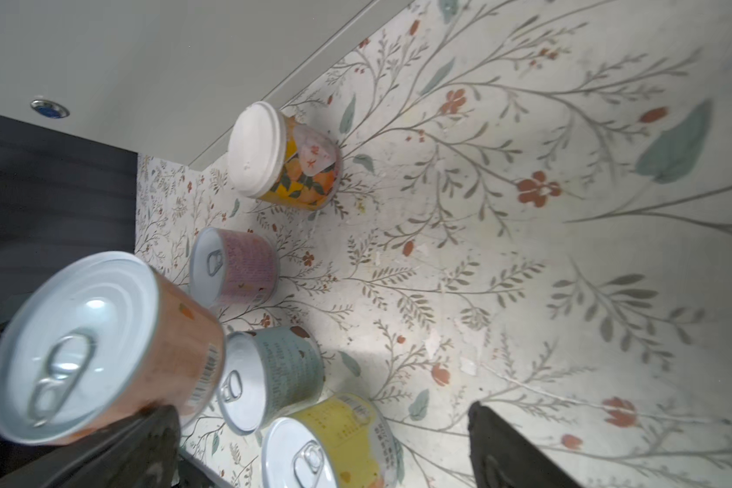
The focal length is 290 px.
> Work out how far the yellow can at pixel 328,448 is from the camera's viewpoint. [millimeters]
around 174 millimeters
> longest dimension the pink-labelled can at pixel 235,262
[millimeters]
around 92 millimeters
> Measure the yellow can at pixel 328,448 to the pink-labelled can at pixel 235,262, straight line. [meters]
around 0.162 meters
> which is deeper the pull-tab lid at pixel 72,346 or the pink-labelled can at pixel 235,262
the pink-labelled can
